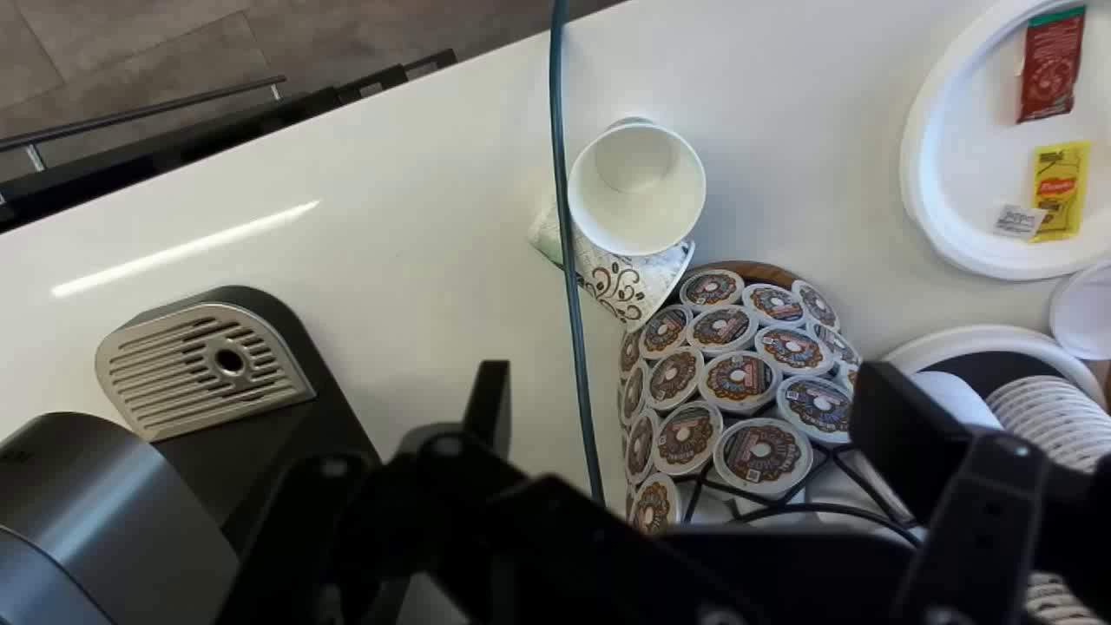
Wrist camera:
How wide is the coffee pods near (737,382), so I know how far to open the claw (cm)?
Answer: I'd say 4.4 centimeters.
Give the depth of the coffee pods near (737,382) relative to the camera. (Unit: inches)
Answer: 15.4 inches, roughly.
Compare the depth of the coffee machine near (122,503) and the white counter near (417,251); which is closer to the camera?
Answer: Pretty sure it's the coffee machine.
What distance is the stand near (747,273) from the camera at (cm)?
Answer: Somewhere near 51.9 centimeters.
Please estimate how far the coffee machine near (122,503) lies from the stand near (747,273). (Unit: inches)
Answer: About 17.9 inches apart.
